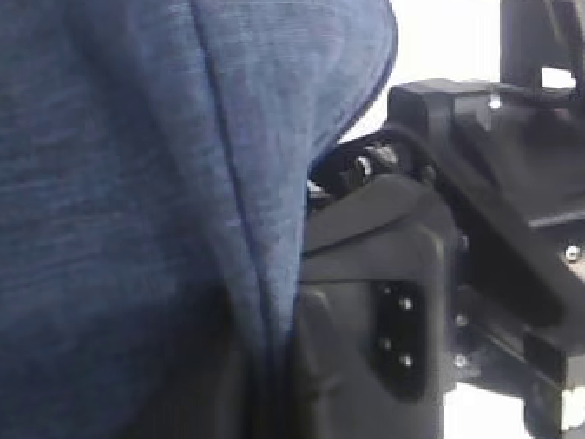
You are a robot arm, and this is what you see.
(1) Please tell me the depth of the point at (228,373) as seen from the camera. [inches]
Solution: 3.8 in.
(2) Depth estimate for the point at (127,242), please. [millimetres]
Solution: 112 mm.
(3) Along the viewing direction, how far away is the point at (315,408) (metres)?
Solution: 0.090 m.
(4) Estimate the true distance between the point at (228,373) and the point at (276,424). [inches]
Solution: 0.4 in.
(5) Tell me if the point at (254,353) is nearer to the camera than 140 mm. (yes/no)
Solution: Yes.
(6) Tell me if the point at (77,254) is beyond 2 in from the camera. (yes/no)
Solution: Yes.
